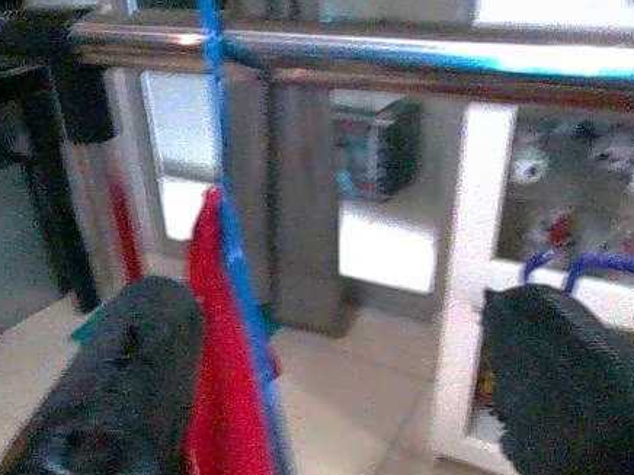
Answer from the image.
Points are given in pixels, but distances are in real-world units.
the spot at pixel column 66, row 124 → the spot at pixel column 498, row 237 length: 72.2 centimetres
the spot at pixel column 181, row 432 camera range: 7.6 centimetres
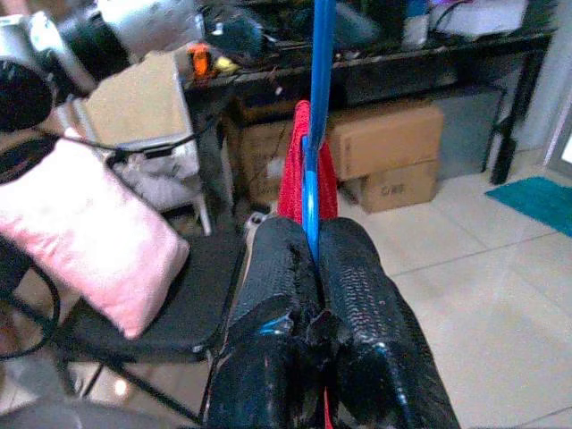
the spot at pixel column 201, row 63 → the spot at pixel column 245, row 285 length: 141.9 centimetres
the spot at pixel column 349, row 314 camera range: 6.1 centimetres
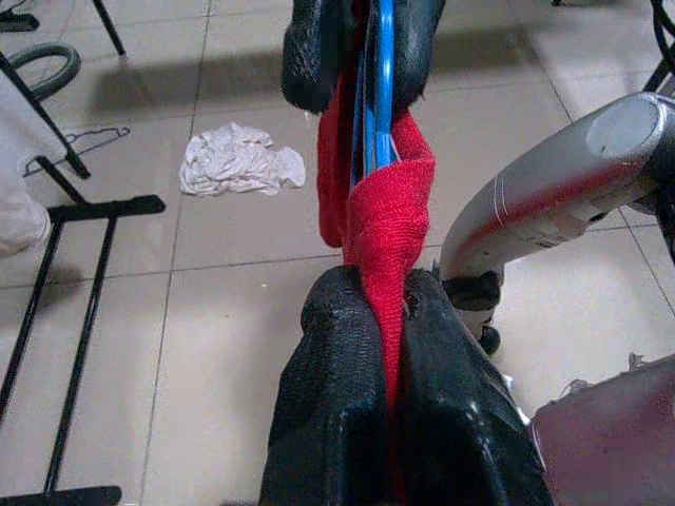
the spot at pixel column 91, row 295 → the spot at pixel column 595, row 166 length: 106.1 centimetres
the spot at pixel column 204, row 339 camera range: 96.0 centimetres
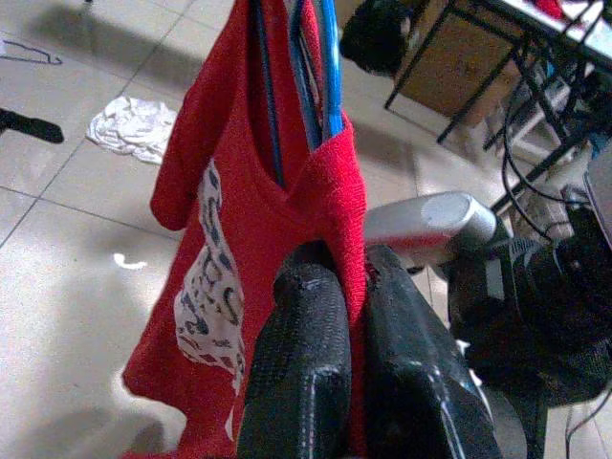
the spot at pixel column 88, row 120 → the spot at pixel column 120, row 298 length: 59.2 centimetres
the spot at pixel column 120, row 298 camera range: 89.4 centimetres
